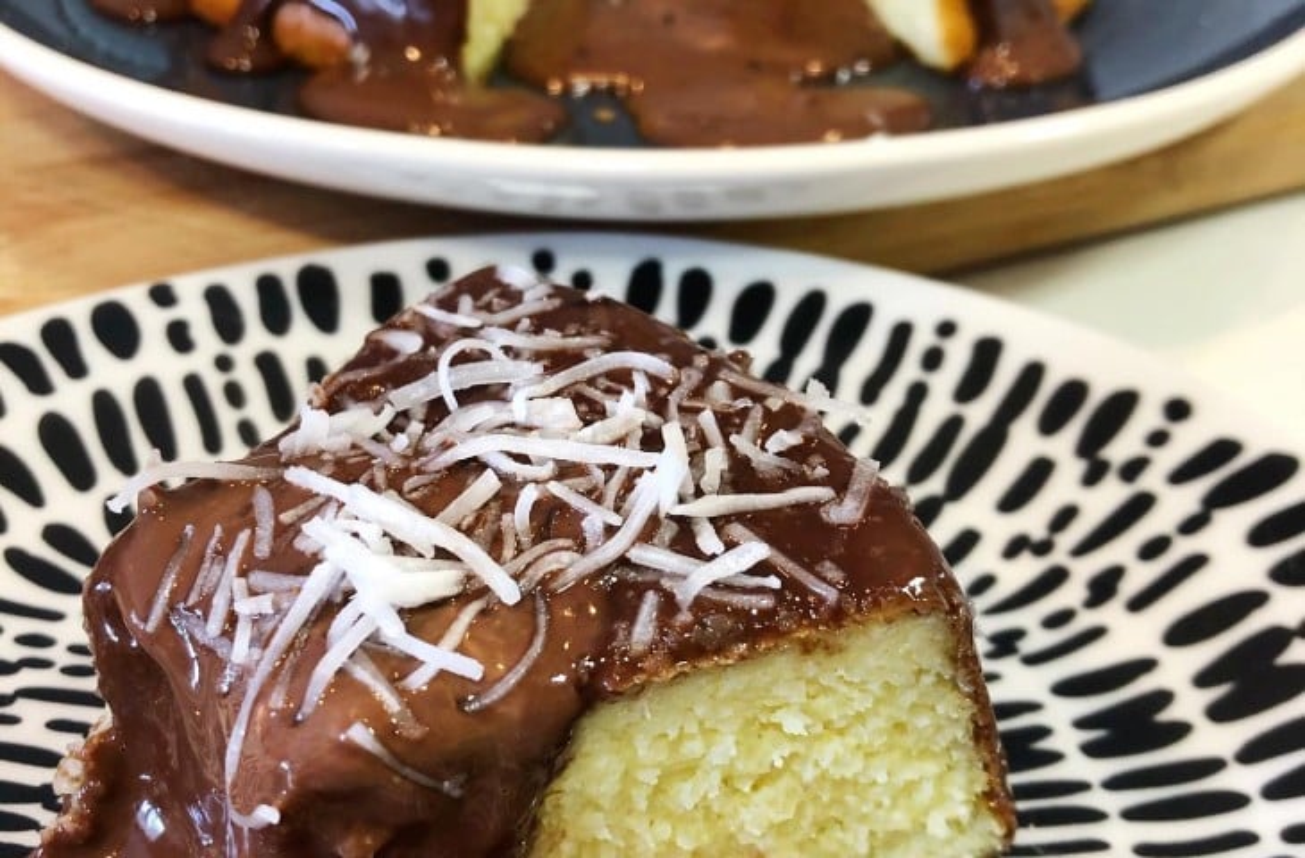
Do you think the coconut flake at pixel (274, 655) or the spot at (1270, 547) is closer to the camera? The coconut flake at pixel (274, 655).
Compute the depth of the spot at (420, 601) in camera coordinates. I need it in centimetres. Approximately 18.5 cm.
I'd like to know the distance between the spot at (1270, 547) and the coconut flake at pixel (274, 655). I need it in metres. Approximately 0.108 m.
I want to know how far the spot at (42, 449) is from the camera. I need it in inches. Approximately 9.7 in.
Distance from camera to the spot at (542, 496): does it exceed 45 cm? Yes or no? No.
